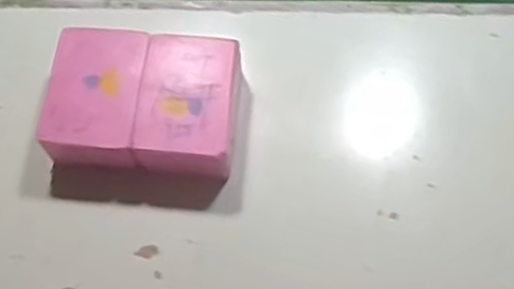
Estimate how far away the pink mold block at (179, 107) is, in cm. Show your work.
Edges: (185, 35), (185, 175)
Physical span ≈ 7.5 cm
Apparent span = 175 - 35 = 140 px
Focal length ≈ 740 px
Depth = focal length × physical span / apparent span = 740 × 7.5 / 140 = 39.6 cm
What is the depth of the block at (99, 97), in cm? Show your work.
Edges: (92, 28), (92, 165)
Physical span ≈ 7.4 cm
Apparent span = 165 - 28 = 137 px
Depth = focal length × physical span / apparent span = 740 × 7.4 / 137 = 40.0 cm
